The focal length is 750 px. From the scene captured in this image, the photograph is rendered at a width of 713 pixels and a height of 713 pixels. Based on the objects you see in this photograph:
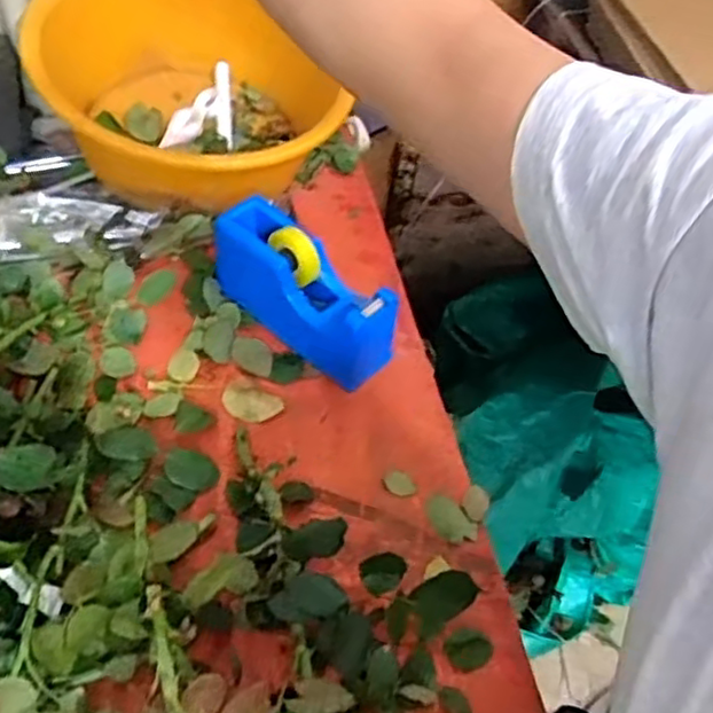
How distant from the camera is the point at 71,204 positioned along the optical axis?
2.693 feet

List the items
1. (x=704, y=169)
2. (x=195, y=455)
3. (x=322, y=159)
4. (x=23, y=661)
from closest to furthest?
(x=704, y=169)
(x=23, y=661)
(x=195, y=455)
(x=322, y=159)

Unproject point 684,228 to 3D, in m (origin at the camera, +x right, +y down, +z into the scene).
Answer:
(0.125, -0.048, 0.284)

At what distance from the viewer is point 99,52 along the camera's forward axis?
95.6 centimetres

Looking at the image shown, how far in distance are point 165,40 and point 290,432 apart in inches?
22.71

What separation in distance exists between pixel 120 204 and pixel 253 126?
0.699 ft

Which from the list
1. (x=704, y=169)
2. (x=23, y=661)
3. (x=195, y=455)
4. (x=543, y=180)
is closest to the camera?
(x=704, y=169)

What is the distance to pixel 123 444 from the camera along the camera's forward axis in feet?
2.150

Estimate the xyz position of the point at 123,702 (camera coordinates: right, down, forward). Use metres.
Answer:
(-0.171, 0.253, 0.549)

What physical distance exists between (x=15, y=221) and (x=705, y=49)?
104.0 cm

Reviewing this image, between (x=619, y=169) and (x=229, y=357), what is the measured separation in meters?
0.514

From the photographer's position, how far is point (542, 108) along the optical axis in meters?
0.325

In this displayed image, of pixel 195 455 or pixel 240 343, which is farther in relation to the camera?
pixel 240 343

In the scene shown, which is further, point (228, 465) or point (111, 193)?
point (111, 193)

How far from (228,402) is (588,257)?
17.91 inches

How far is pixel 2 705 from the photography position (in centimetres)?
48.8

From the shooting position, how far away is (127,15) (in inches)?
36.44

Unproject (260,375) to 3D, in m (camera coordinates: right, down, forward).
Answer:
(-0.095, 0.019, 0.748)

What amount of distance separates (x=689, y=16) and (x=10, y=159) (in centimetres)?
97.0

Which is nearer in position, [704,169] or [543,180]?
[704,169]

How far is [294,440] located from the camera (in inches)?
27.86

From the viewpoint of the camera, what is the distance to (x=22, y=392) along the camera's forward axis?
2.337 feet

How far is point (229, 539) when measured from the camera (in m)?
0.637
